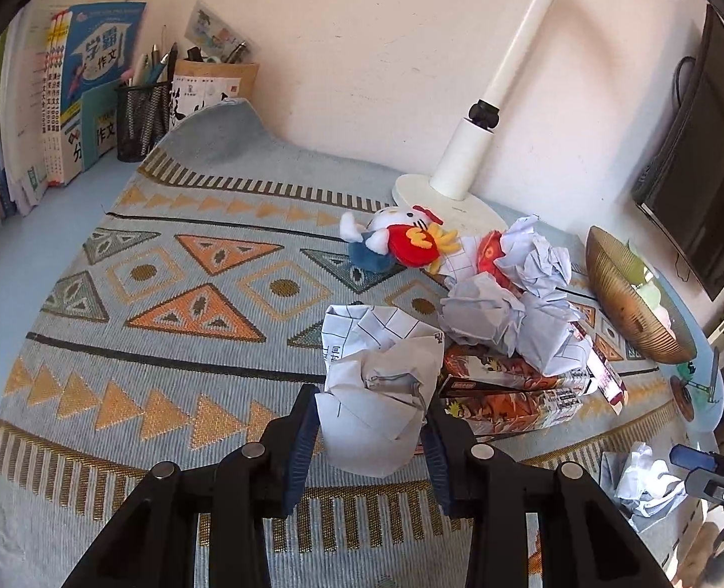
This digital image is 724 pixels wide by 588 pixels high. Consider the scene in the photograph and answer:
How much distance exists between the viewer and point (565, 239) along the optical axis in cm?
47.6

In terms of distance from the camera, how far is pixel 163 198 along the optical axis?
23.0 cm

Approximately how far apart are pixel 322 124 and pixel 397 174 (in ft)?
0.402

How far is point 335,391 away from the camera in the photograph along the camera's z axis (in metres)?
0.083

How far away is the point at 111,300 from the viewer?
145 millimetres

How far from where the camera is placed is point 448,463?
70mm

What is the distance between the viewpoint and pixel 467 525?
116 mm

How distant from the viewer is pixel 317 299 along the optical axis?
19.9 centimetres

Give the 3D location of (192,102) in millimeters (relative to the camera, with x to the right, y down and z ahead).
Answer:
(-171, -197, 232)

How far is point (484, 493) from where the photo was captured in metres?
0.058

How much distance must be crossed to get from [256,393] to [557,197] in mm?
557

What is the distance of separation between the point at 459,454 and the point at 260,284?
160mm

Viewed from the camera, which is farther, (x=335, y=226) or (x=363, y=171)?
(x=363, y=171)

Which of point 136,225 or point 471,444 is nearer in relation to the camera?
point 471,444

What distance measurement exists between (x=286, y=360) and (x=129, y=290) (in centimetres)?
11.4

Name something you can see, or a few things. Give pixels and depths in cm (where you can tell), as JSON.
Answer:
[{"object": "mesh pen holder", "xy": [142, 115]}, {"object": "plush toy", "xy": [400, 237], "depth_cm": 20.6}, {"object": "monitor", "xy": [710, 190]}, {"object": "crumpled paper ball", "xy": [377, 385], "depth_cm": 8.5}]

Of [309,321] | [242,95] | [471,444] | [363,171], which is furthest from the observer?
[363,171]

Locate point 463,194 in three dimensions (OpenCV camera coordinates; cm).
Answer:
(12.7, -12.8, 36.2)
